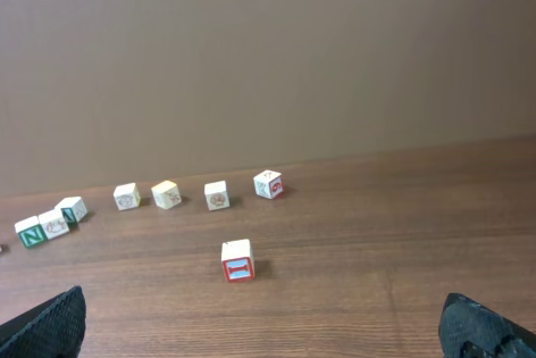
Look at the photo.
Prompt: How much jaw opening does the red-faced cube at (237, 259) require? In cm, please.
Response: 3.0 cm or so.

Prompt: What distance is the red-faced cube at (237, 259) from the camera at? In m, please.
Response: That's 0.371 m.

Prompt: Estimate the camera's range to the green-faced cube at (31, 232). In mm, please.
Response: About 510 mm.

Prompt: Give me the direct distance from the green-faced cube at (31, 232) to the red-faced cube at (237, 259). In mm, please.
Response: Roughly 329 mm in a straight line.

